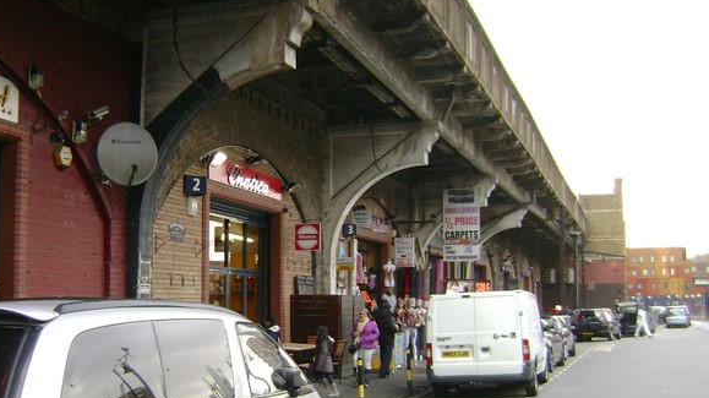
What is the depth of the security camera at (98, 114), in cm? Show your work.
Endpoints: (86, 118), (110, 110)
Physical size ≈ 33.3 cm
Size in the image = √((110 - 86)² + (118 - 110)²) = 25 px
Focal length ≈ 760 px
Depth = focal length × physical size / size in the image = 760 × 33.3 / 25 = 1012.3 cm
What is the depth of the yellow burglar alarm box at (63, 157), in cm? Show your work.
Endpoints: (63, 144), (63, 169)
Physical size ≈ 32.0 cm
Size in the image = 169 - 144 = 25 px
Depth = focal length × physical size / size in the image = 760 × 32.0 / 25 = 972.8 cm
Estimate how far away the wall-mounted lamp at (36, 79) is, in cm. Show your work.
Endpoints: (37, 64), (35, 90)
Physical size ≈ 31.7 cm
Size in the image = √((37 - 35)² + (90 - 64)²) = 26 px
Depth = focal length × physical size / size in the image = 760 × 31.7 / 26 = 926.6 cm
